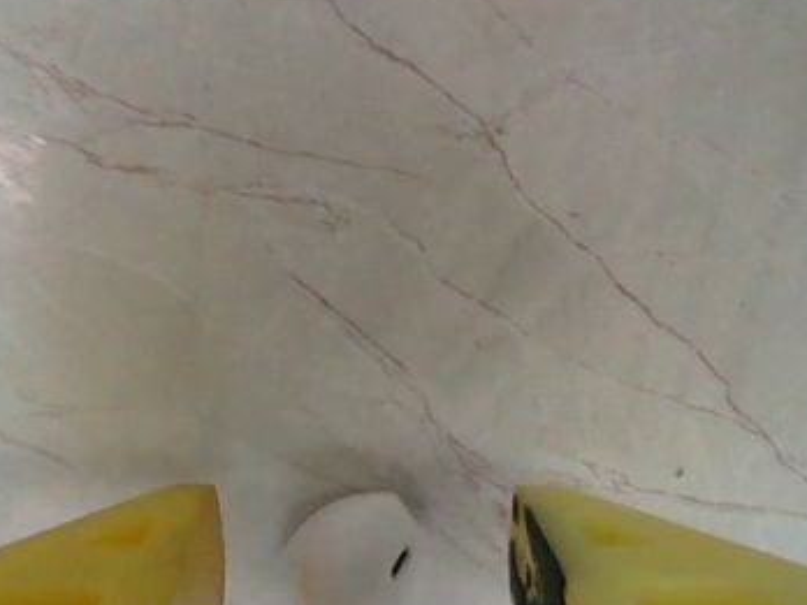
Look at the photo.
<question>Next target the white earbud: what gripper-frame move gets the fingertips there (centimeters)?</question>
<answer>0.2 cm left; 0.6 cm down; 0.3 cm forward</answer>
